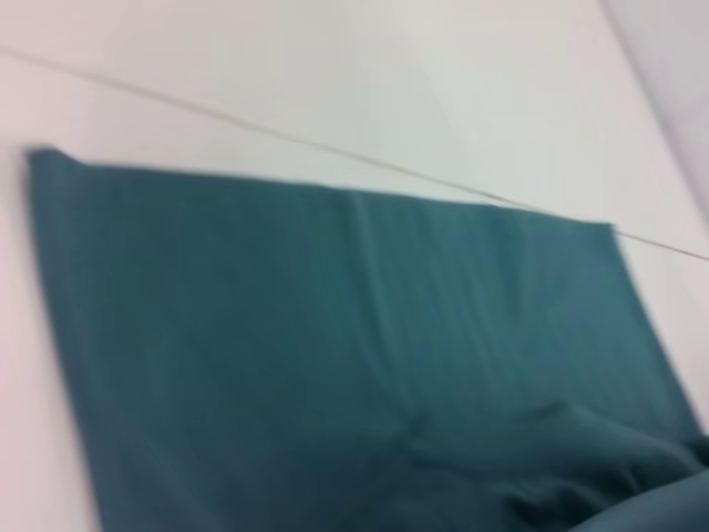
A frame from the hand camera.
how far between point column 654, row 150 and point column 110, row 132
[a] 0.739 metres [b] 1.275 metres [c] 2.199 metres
a
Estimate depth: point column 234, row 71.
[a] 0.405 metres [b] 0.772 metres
a
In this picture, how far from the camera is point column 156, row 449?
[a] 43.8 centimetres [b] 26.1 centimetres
b
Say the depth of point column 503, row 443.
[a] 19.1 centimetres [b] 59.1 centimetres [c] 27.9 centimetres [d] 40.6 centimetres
d
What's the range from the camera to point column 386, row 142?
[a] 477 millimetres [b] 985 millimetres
a
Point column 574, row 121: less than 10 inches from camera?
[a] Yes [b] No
b
